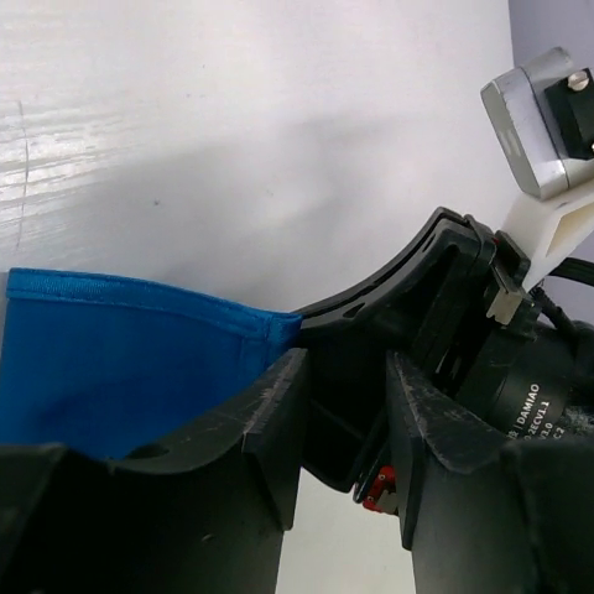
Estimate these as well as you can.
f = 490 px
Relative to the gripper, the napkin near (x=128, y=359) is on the left.
